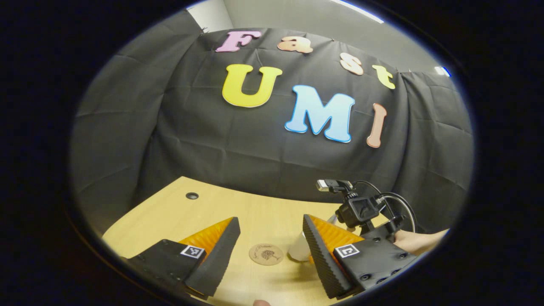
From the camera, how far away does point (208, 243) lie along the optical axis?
81mm

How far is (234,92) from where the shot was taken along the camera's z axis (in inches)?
28.69

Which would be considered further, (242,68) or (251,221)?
(242,68)

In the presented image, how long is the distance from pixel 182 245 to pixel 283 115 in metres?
0.794

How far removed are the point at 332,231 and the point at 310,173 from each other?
2.351 feet

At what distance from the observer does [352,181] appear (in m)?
0.791

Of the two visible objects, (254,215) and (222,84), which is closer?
(254,215)

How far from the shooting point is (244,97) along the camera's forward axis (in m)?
0.741

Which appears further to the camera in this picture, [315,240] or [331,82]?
[331,82]

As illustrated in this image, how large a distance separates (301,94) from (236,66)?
1.593 feet

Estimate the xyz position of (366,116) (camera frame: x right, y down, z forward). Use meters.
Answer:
(0.665, -0.328, 0.739)

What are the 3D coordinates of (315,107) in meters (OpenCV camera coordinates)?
(0.265, -0.347, 0.748)

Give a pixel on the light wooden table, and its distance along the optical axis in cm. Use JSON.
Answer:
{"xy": [170, 212], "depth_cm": 36.9}

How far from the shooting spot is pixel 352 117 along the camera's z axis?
0.736 m

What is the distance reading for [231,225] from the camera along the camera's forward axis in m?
0.121

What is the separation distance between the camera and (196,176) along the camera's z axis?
30.64 inches

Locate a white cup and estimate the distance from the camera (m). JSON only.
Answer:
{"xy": [300, 249], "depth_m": 0.289}

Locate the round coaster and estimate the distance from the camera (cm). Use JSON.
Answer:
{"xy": [265, 254], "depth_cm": 31.6}

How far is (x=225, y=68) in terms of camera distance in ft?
2.265

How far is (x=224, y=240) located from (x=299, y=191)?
2.504ft
